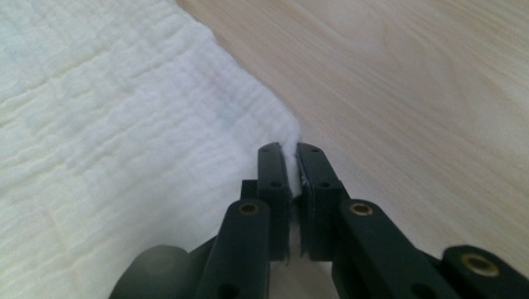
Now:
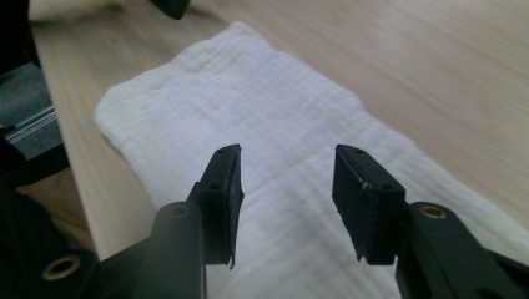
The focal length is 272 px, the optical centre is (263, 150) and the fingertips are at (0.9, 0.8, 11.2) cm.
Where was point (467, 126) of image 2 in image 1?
[363, 57]
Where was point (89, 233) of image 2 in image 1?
out of view
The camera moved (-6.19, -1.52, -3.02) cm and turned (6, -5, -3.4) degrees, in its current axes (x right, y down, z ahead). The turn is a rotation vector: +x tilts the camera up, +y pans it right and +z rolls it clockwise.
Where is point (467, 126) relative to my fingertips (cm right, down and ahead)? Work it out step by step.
In image 1: (363, 57)
Lens distortion: small
With the camera's turn undone = (363, 57) rotated by (-6, 5, 3.4) degrees = (392, 92)
Shift in x = 392 - 467 = -75 px
Pixels from centre = 392 - 263 = 129 px
Depth = (focal length · move right - pixels from centre · move ahead) / shift = (272 · (-6.19) - 129 · (-3.02)) / (-75) = (-1683.68 - (-389.58)) / (-75) = -1294.1 / (-75) = 17.3 cm
Right of the camera ≈ 13.2 cm
Down from the camera ≈ -1.5 cm
From the fingertips = (right, down, depth) - fingertips = (13.2, -1.5, 17.3) - (0.9, 0.8, 11.2) = (12.3, -2.3, 6.1) cm
Between the fingers? no
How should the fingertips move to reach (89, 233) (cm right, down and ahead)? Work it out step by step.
In image 1: out of view, so can't triangulate
Depth by eye ≈ 23.8 cm
Right of the camera ≈ -15.4 cm
Down from the camera ≈ 7.4 cm
From the fingertips = (right, down, depth) - fingertips = (-15.4, 7.4, 23.8) - (0.9, 0.8, 11.2) = (-16.3, 6.6, 12.6) cm
Between the fingers? no
